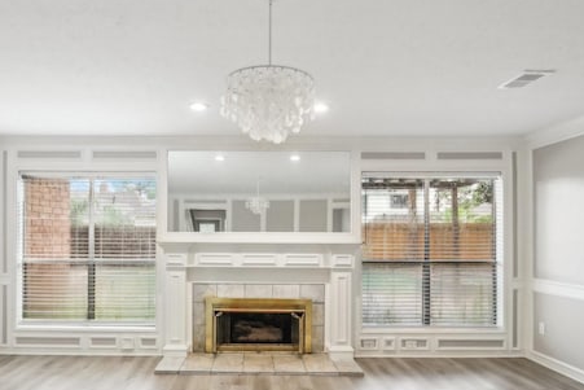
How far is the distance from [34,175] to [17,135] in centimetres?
47

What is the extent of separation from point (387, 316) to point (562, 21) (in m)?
3.71

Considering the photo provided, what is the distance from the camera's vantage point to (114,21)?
248 cm

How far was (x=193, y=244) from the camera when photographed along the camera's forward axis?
17.2ft

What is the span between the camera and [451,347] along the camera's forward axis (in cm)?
547

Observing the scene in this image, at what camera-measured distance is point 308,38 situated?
2.73m

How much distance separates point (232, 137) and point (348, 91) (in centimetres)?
197

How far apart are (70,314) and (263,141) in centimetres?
295

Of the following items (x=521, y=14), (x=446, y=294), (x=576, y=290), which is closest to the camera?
(x=521, y=14)

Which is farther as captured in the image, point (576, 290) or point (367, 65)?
point (576, 290)

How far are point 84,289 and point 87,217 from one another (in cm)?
83

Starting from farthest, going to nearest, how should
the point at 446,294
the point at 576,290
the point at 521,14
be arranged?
the point at 446,294 > the point at 576,290 > the point at 521,14

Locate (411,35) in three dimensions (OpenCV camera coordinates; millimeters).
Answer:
(648, -870, 2751)

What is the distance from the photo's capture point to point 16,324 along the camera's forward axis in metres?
5.16

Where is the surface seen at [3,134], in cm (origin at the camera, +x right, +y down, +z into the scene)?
(-319, -67, 516)

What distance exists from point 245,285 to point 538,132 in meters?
3.52

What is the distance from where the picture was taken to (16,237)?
521 centimetres

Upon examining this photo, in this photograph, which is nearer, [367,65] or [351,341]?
[367,65]

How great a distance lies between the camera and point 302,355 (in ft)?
17.0

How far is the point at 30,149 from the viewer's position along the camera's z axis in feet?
17.3

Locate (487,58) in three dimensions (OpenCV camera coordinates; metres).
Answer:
(1.21, -0.84, 3.14)

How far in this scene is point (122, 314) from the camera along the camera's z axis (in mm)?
5331
